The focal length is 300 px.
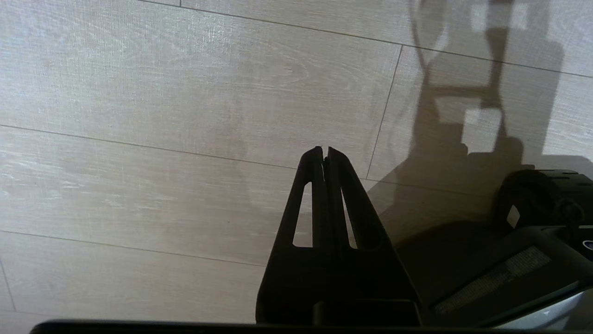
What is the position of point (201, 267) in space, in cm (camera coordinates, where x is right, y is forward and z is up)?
(-17.6, 54.9, -18.0)

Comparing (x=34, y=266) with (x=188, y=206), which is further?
(x=34, y=266)

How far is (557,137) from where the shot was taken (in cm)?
43.6

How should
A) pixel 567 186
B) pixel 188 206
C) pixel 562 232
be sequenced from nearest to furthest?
1. pixel 562 232
2. pixel 567 186
3. pixel 188 206

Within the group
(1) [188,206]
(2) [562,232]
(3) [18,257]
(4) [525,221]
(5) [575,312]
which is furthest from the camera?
(3) [18,257]

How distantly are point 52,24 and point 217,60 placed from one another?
21.6 cm

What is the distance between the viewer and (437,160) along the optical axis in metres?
0.455

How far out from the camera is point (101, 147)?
0.458 m

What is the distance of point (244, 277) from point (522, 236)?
17.08 inches

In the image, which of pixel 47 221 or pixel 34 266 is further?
pixel 34 266

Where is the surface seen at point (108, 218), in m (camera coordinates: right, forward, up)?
(-0.323, 0.511, -0.084)

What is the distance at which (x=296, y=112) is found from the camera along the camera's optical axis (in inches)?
16.92

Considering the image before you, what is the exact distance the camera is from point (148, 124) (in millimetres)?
441

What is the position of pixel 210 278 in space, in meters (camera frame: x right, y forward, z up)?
(-0.162, 0.559, -0.203)

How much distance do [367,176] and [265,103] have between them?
0.191m

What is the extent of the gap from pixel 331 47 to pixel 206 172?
0.260m

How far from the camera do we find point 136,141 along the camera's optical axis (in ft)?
1.484

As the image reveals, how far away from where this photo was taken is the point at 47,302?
1.948 feet

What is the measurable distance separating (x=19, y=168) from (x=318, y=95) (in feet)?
1.604

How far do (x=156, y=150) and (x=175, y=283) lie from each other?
0.882ft

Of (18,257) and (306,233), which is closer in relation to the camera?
(306,233)

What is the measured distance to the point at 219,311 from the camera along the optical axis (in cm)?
59.3

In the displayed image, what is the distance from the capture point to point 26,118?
0.443 meters
